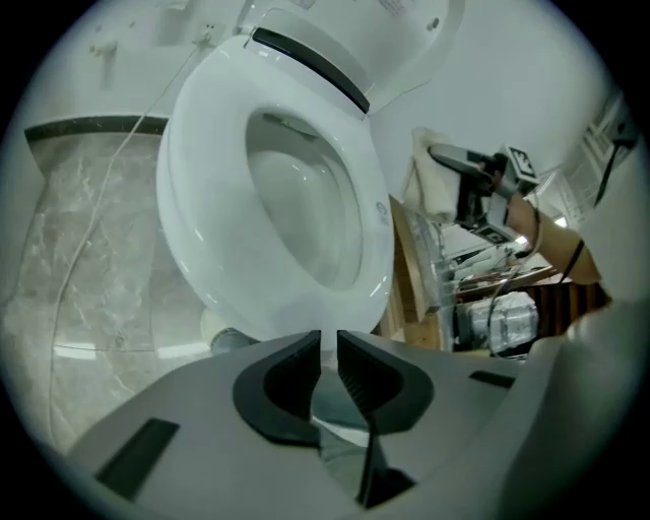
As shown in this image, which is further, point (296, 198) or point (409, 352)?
point (296, 198)

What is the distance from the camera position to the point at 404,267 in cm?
97.4

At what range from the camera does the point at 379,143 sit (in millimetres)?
683

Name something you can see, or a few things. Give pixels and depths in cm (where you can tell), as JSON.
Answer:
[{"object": "cloth", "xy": [428, 183], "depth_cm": 17.4}, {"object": "white seat", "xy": [202, 235]}]

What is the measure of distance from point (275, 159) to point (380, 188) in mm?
265

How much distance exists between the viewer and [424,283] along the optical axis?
1.072m

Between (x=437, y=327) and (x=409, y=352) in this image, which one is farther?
(x=437, y=327)

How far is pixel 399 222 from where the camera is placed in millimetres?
1108

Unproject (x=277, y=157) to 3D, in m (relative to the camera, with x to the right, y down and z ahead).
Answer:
(-0.122, -0.257, 0.337)

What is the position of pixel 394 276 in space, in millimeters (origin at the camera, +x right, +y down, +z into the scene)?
(483, 126, 1017)

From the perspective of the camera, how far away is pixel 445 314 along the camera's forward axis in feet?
3.754

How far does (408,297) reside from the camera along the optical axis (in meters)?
0.938

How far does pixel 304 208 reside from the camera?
37.7cm

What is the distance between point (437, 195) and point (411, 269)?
94.8cm

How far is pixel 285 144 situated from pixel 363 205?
250 millimetres

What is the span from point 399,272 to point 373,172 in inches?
33.76

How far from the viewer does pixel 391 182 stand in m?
1.031

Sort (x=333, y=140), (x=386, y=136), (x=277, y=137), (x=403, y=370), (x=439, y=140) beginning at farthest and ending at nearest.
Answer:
1. (x=386, y=136)
2. (x=277, y=137)
3. (x=333, y=140)
4. (x=439, y=140)
5. (x=403, y=370)
